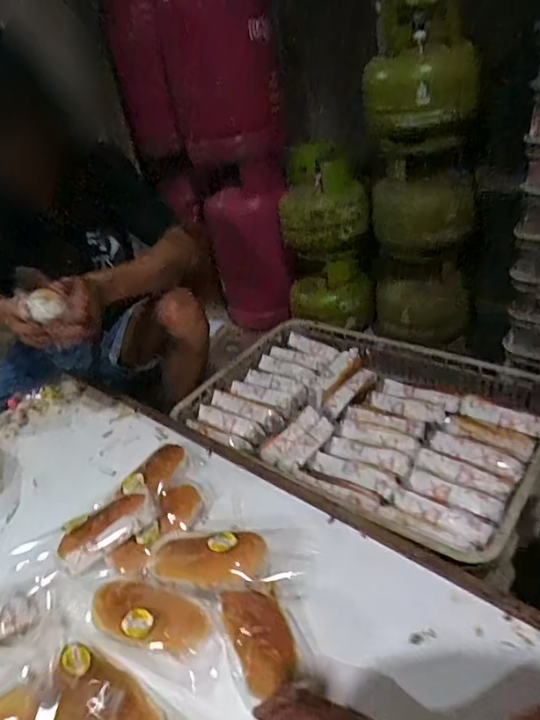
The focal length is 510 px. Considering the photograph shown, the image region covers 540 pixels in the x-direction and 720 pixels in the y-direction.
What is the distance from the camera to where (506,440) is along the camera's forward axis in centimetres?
84.0

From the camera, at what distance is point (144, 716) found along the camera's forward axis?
51.0cm

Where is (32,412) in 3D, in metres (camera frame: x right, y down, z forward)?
(-0.486, 0.107, 1.055)

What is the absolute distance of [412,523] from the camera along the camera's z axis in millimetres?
719

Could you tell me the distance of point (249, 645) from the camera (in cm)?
55.5

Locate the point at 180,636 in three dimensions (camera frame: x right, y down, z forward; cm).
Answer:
(-10.0, 30.8, 57.4)

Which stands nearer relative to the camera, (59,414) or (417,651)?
(417,651)

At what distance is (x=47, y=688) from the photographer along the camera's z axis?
0.502m

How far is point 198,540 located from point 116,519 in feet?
0.395

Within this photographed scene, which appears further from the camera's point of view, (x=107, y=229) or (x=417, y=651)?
(x=107, y=229)

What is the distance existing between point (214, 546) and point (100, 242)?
2.563ft

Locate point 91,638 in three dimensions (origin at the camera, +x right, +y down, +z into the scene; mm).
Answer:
(-207, 322, 596)

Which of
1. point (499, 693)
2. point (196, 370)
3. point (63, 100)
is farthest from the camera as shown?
point (196, 370)

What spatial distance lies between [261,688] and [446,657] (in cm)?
19.4

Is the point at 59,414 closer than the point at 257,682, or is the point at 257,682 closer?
the point at 257,682

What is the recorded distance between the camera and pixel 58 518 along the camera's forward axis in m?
0.799

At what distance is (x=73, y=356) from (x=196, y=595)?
72.3 cm

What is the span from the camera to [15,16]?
2.516 ft

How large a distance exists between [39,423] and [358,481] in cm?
64.0

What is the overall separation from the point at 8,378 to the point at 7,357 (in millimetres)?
71

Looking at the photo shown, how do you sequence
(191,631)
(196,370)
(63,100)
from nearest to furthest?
(191,631) < (63,100) < (196,370)

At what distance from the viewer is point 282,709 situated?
0.467 meters

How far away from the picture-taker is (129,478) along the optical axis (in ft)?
2.494
